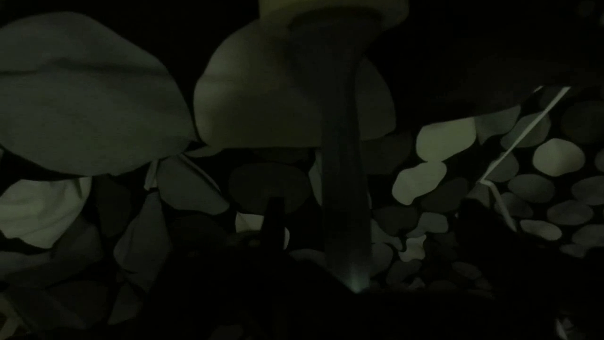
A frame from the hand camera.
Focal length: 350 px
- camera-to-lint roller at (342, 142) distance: 13.5 centimetres
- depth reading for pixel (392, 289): 47.3 centimetres
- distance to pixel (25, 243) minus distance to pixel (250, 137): 8.0 centimetres
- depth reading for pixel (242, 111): 17.7 centimetres
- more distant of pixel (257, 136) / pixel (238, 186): pixel (238, 186)
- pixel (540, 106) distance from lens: 29.1 centimetres
